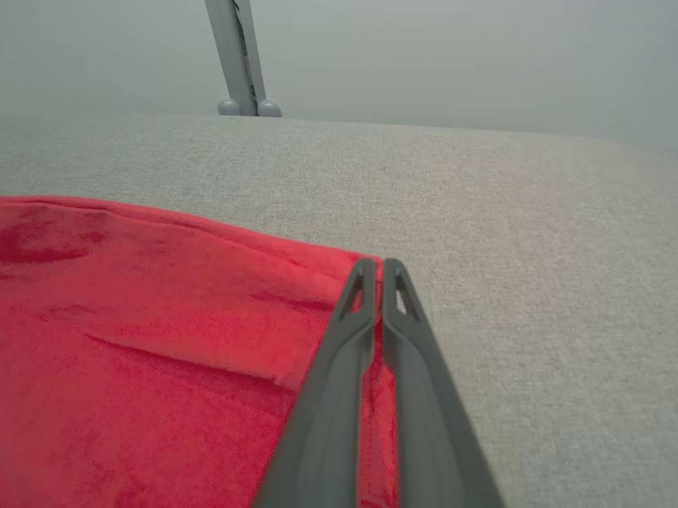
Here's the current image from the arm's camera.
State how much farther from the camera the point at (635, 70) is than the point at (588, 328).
~30.5 centimeters
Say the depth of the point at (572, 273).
~20.3 centimeters
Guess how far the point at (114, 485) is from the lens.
~13.5 centimeters
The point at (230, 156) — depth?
~29.1 centimeters
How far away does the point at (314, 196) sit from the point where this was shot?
~25.2 centimeters
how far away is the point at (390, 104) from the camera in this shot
~59.6 centimeters
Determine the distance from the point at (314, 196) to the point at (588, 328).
~19.2 centimeters
